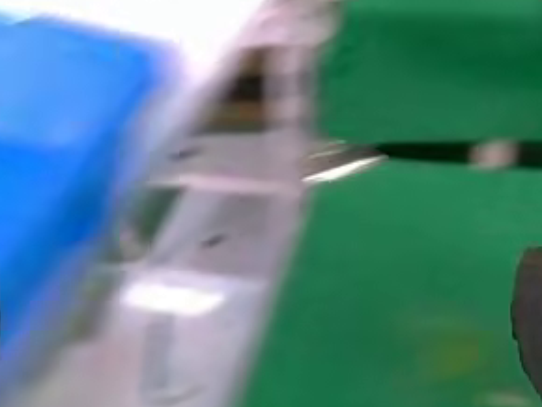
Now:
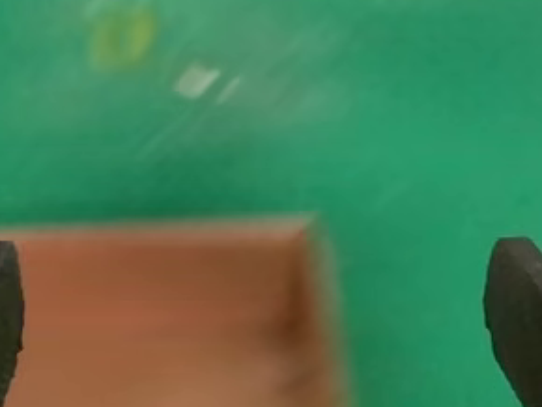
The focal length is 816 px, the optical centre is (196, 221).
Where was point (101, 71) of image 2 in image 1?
[438, 375]
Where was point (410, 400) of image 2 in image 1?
out of view
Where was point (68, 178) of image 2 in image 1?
out of view
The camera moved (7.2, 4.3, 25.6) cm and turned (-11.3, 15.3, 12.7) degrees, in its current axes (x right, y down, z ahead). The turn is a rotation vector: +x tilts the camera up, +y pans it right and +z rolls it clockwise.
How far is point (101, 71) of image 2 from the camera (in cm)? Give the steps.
Match in image 1: (438, 375)
Lens distortion: small
With the camera's turn undone = (438, 375) rotated by (11.3, -15.3, -12.7) degrees = (222, 179)
Parallax in x = 222 - 101 = 121 px
Pixels from centre = 222 - 196 = 26 px
Depth = (focal length * move right - pixels from centre * move ahead) / parallax = (816 * 7.2 - 26 * 25.6) / 121 = (5875.2 - 665.6) / 121 = 5209.6 / 121 = 43.1 cm
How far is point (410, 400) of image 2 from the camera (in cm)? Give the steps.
Match in image 1: out of view, so can't triangulate
Estimated depth ~ 29.1 cm
